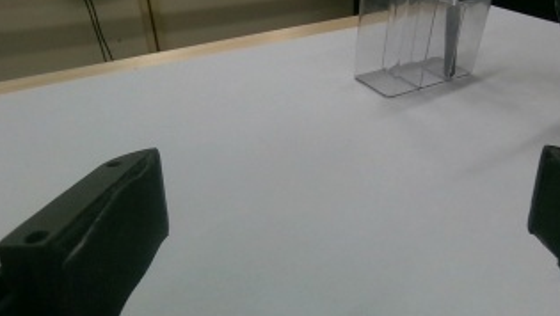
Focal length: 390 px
what's the real distance the organizer at (420, 31) to pixel (24, 121)
Use centimeters. -> 35.4 cm.
what's the real distance pixel (208, 206) to pixel (25, 54)
Use centimeters. -> 134.4 cm.
what's the real distance pixel (472, 151) to pixel (397, 265)
Use centimeters. -> 13.6 cm.
what's the real distance pixel (98, 247) to pixel (258, 183)
Use centimeters. -> 20.1 cm.
Which sits closer to the camera, pixel (24, 121) or pixel (472, 151), in this frame? -> Pixel (472, 151).
